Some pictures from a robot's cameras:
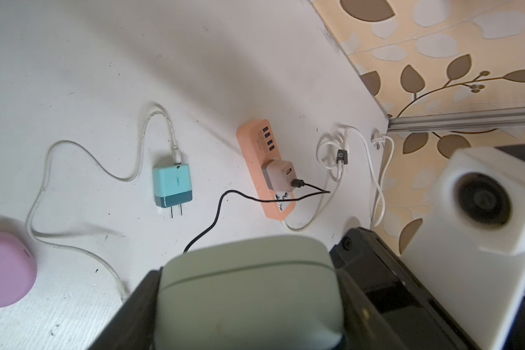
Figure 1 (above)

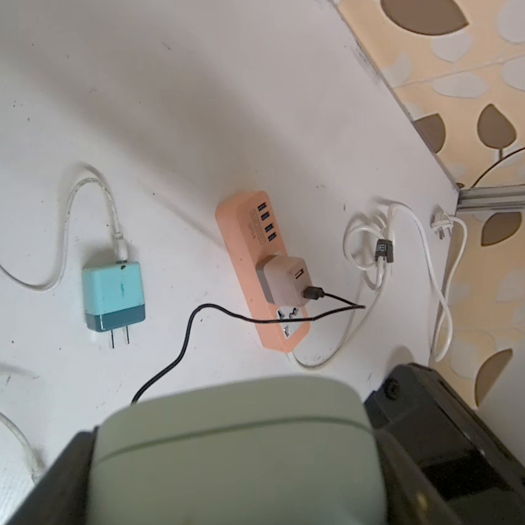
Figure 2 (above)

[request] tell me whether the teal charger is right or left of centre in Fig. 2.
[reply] left
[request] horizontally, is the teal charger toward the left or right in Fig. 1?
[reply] left
